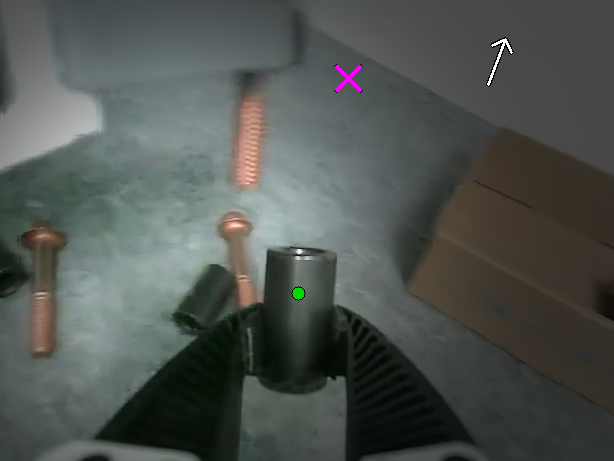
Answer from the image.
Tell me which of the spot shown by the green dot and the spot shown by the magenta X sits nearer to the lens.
spot shown by the green dot

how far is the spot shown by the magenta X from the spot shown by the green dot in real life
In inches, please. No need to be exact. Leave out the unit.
15

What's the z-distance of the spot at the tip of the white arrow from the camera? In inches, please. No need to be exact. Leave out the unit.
16

